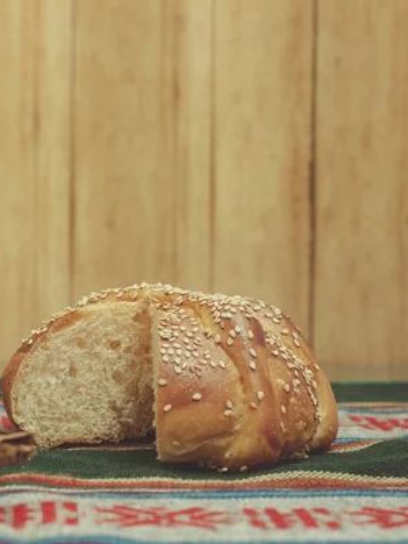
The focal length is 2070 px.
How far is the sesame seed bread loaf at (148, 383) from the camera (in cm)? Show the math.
Edges: (0, 377), (338, 421)
Physical size ≈ 13.3 cm
Size in pixels = √((338 − 0)² + (421 − 377)²) = 341 px
Distance = focal length × physical size / size in pixels = 2070 × 13.3 / 341 = 80.7 cm
